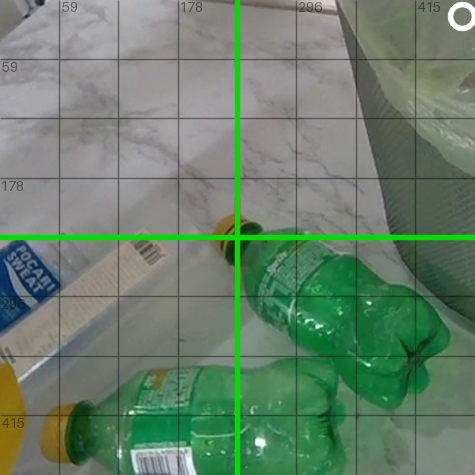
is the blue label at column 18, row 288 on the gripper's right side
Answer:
No.
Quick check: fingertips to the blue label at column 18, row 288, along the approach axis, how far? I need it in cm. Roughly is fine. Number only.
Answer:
22
